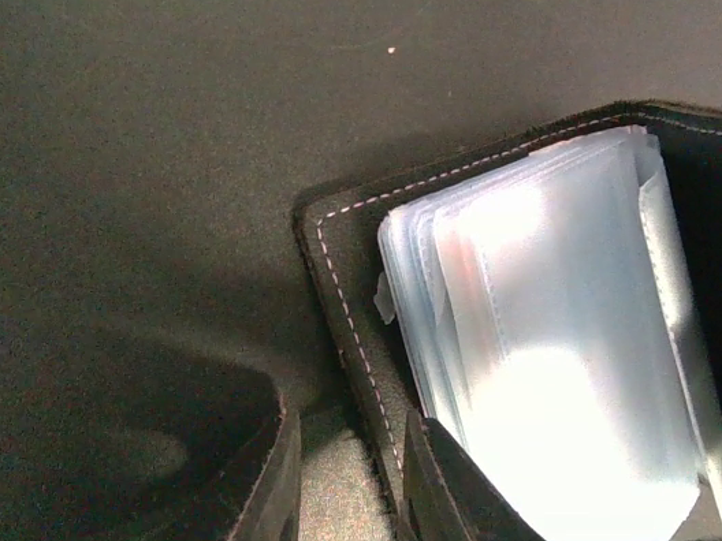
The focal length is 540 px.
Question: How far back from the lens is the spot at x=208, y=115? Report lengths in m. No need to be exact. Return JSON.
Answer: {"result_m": 0.09}

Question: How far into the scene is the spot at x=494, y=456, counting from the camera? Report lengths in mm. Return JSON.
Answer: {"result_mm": 105}

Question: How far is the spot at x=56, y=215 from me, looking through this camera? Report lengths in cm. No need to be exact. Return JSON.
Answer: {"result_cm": 8}

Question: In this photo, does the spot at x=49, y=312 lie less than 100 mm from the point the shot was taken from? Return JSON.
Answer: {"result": true}

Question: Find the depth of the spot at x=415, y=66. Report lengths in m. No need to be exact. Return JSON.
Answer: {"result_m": 0.11}

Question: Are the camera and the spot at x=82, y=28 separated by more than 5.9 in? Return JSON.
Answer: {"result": false}

